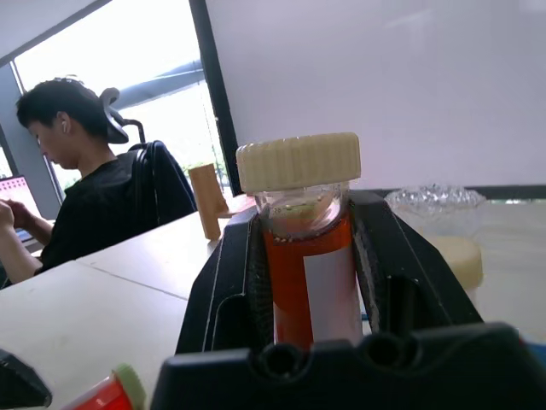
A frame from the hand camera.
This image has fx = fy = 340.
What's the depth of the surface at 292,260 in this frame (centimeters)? 8.7 centimeters
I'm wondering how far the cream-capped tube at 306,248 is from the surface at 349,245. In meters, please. 0.012 meters
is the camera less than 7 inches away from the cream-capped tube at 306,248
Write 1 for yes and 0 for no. 1
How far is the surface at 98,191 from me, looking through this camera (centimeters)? 98.6 centimeters
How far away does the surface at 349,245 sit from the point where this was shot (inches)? 3.5 inches
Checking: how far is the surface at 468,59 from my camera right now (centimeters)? 58.2 centimeters
